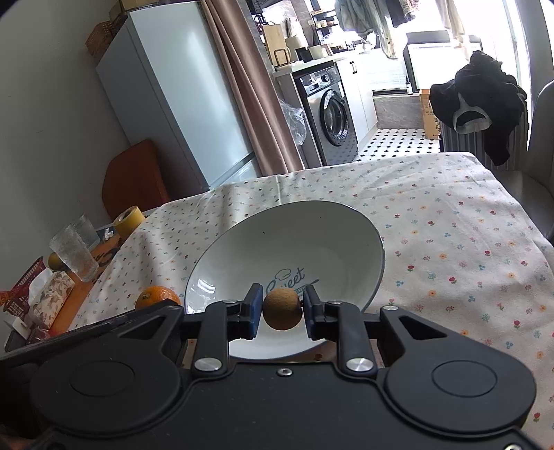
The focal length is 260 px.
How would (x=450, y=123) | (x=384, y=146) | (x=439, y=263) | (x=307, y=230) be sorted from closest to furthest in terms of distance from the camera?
(x=439, y=263)
(x=307, y=230)
(x=450, y=123)
(x=384, y=146)

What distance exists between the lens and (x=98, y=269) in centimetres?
46.7

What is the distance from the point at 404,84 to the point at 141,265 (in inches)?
107.53

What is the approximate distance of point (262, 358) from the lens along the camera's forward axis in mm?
169

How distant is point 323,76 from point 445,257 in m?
1.781

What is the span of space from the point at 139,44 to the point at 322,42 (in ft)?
6.980

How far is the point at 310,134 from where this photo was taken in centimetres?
156.1

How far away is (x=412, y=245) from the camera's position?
0.250 metres

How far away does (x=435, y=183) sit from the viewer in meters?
0.313

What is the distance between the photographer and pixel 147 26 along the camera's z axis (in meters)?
0.667

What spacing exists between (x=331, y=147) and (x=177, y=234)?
1528mm

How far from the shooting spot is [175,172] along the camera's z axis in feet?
3.518

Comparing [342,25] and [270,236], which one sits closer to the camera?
[270,236]

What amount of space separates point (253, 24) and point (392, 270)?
139.6 centimetres

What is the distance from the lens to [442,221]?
25.9cm

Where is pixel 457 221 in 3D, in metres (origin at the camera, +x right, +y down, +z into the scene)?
(0.200, -0.008, 0.249)

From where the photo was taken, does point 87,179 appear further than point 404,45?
No

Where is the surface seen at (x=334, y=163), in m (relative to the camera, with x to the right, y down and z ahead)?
(0.364, -0.466, 1.806)

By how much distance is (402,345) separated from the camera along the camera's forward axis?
61 mm

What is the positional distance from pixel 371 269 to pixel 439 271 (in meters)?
0.073

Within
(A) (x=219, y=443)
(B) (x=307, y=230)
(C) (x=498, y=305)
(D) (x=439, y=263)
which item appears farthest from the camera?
(B) (x=307, y=230)

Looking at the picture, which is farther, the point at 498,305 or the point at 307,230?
the point at 307,230

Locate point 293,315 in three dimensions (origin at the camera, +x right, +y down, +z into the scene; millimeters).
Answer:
(4, 41, 117)
